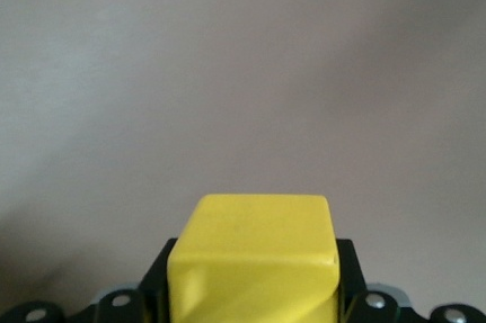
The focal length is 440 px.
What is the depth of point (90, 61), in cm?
45.6
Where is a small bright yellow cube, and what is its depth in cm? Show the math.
Location: (255, 258)
Edge pixels: (169, 284), (337, 284)
Size in the image = 337 - 169 = 168 px
Physical size: about 4.9 cm
Distance = focal length * physical size / size in the image = 440 * 4.9 / 168 = 12.8 cm
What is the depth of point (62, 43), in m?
0.45
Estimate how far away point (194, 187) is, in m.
0.51
